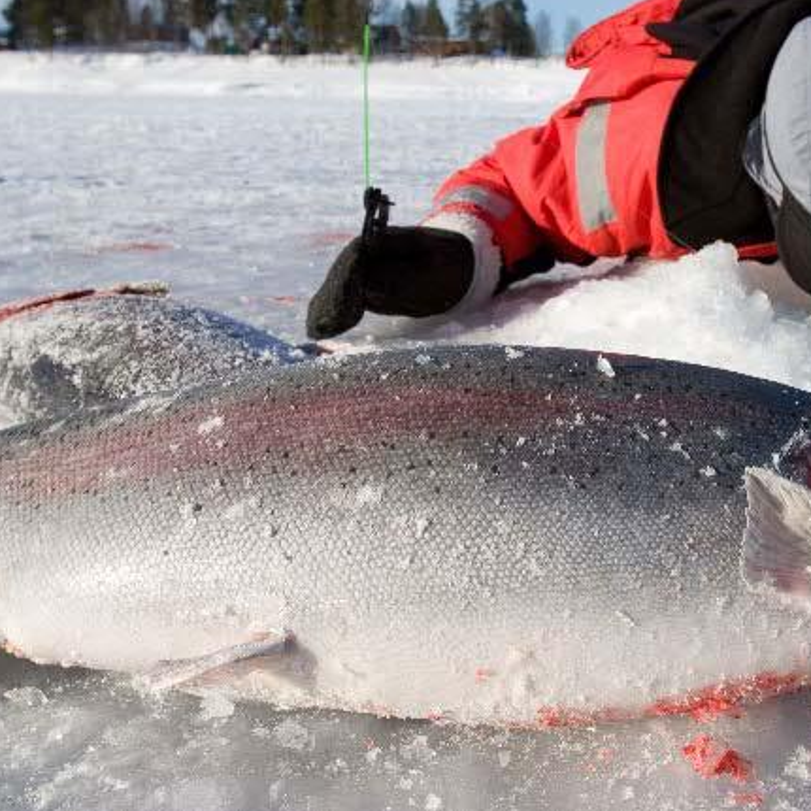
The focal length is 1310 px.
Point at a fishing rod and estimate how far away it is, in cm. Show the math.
Position in the image: (368, 202)
Edges: (357, 323), (368, 25)
Size in the image = √((368 − 357)² + (323 − 25)²) = 298 px
Physical size ≈ 32.0 cm
Depth = focal length × physical size ÷ size in the image = 1310 × 32.0 ÷ 298 = 140.7 cm
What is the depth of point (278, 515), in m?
0.85
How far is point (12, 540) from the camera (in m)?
0.90
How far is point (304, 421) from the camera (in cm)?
87.8
